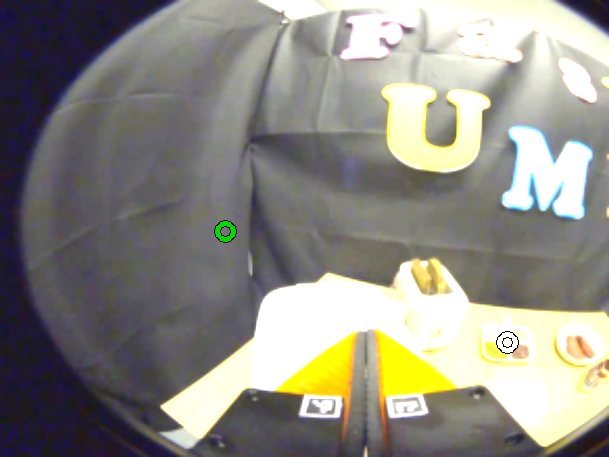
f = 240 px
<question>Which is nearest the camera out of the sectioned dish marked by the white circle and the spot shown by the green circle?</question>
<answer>the sectioned dish marked by the white circle</answer>
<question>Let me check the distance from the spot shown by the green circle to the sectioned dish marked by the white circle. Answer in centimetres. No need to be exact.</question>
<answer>102 cm</answer>
